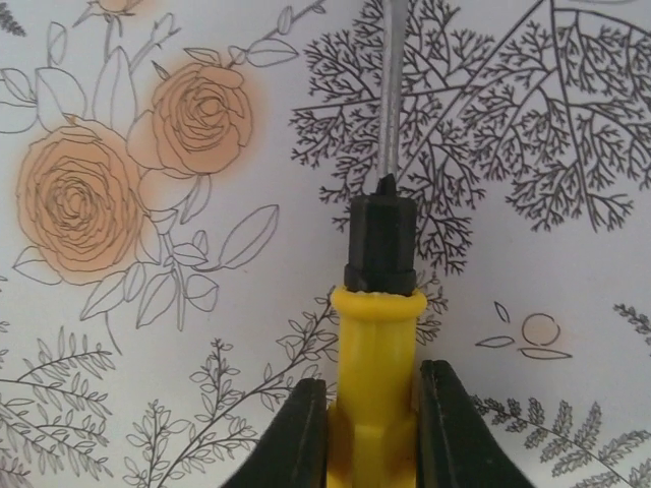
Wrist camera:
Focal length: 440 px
Need to know how much deeper the spot at pixel (55, 367) is than the spot at pixel (457, 315). Don't use digits. Three centimetres.
In terms of distance from the camera, by what margin does the spot at pixel (39, 305) exceed the spot at pixel (328, 271)? Don't use digits. Two centimetres.
how about the spot at pixel (65, 288), is it farther than 5.4 centimetres from the camera
Answer yes or no. Yes.
How far is the spot at pixel (168, 380) from me, looking through this camera? Don't use digits. Eleven centimetres.
Q: distance between the spot at pixel (328, 271) and the spot at pixel (464, 41)? Don't use digits. Six centimetres.
